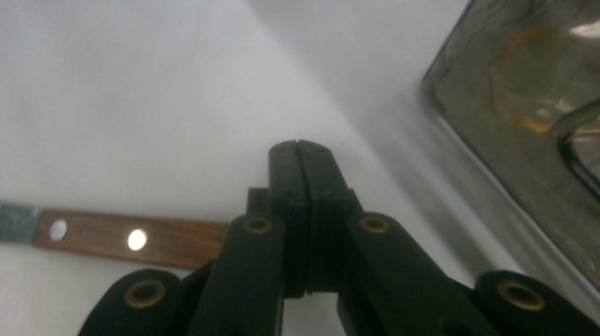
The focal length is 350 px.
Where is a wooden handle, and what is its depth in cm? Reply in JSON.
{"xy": [183, 241], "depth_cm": 8.7}
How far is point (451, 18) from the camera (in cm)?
12.0
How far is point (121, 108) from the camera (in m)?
0.129
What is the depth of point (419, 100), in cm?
11.4
